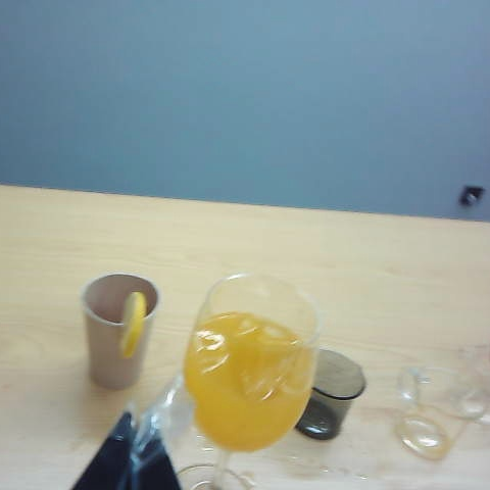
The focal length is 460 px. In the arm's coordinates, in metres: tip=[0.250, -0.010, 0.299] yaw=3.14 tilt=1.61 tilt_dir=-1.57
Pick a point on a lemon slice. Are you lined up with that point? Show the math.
Lemon slice: pixel (135, 303)
Spot straight below the gripper: below the picture
Error right in the picture ≈ -0.021 m
Error up in the picture ≈ 0.245 m
Picture right, in the arm's axes = (cos(yaw), sin(yaw)) = (cos(3.14), sin(3.14)) = (-1.000, 0.002)
Picture up, in the arm's axes = (-sin(yaw), cos(yaw)) = (-0.002, -1.000)
Move = error right × picture right + error up × picture up = -0.021 × (-1.000, 0.002) + 0.245 × (-0.002, -1.000) = (0.021, -0.245) m
New position = tip + move = (0.250, -0.010) + (0.021, -0.245) = (0.271, -0.255) m
Distance to move = √(0.021² + (-0.245)²) = 0.246 m
Lined up (within 0.02 m)? 0.246 ≥ 0.02, so no
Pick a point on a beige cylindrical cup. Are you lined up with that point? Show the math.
Beige cylindrical cup: pixel (114, 372)
Spot straight below the gripper: below the picture
Error right in the picture ≈ -0.039 m
Error up in the picture ≈ 0.263 m
Picture right, in the arm's axes = (cos(yaw), sin(yaw)) = (cos(3.14), sin(3.14)) = (-1.000, 0.002)
Picture up, in the arm's axes = (-sin(yaw), cos(yaw)) = (-0.002, -1.000)
Move = error right × picture right + error up × picture up = -0.039 × (-1.000, 0.002) + 0.263 × (-0.002, -1.000) = (0.038, -0.263) m
New position = tip + move = (0.250, -0.010) + (0.038, -0.263) = (0.288, -0.273) m
Distance to move = √(0.038² + (-0.263)²) = 0.266 m
Lined up (within 0.02 m)? 0.266 ≥ 0.02, so no
